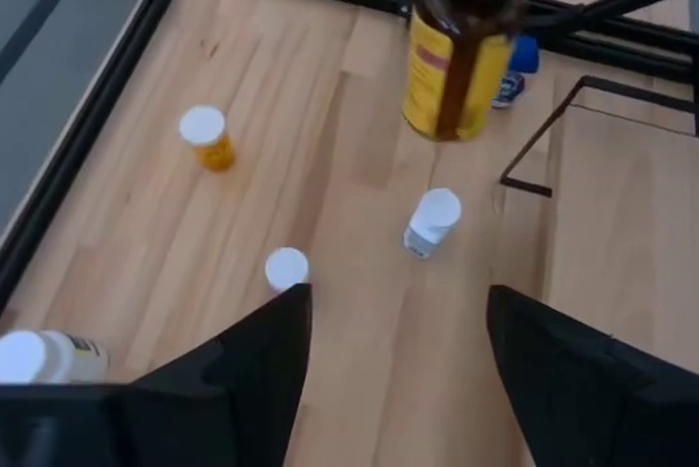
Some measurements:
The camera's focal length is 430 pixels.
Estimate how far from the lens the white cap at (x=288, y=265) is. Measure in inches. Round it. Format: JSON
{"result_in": 15}

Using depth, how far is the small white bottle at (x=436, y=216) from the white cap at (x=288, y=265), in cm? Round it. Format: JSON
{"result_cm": 14}

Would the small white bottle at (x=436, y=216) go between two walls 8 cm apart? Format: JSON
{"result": true}

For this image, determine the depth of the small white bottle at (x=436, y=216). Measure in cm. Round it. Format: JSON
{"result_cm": 40}

